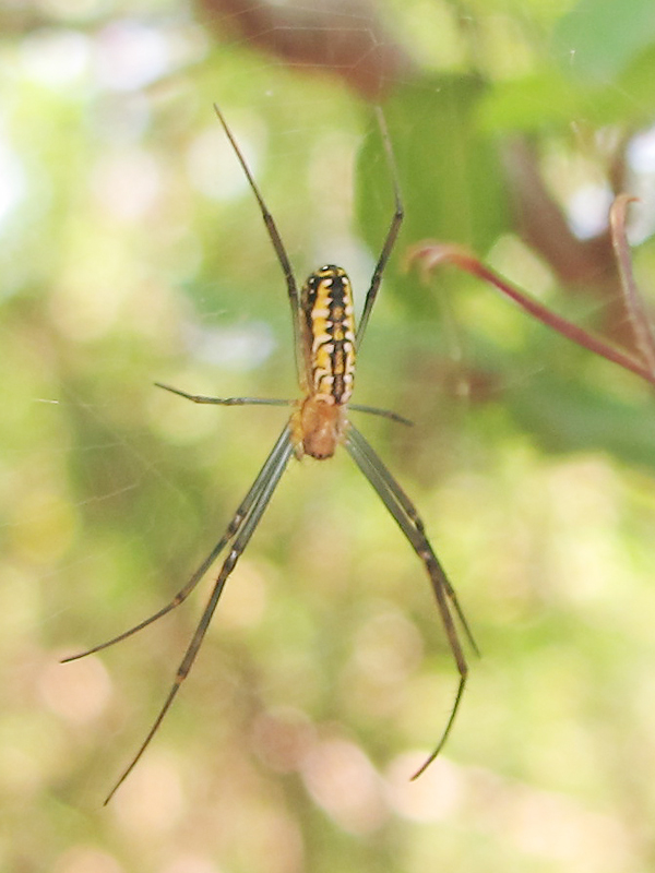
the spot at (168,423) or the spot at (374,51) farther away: the spot at (168,423)
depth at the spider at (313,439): 5.4 inches
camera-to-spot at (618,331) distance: 4.6 inches
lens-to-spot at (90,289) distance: 7.7 inches
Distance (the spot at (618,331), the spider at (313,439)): 1.4 inches
